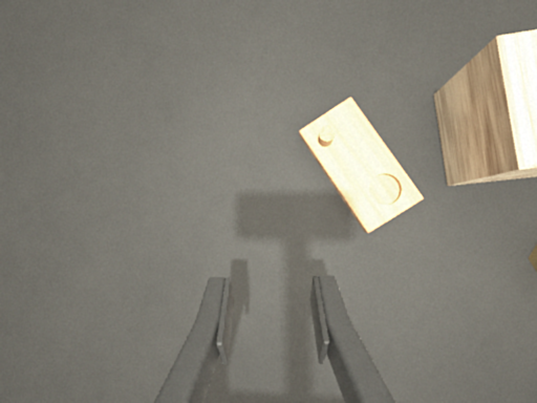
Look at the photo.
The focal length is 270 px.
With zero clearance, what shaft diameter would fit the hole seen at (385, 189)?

Approx. 1.8 cm.

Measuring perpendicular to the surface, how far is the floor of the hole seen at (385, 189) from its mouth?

Approx. 0.5 cm.

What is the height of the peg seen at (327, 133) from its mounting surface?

Approx. 1.3 cm.

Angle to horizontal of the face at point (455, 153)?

Approx. 90°.

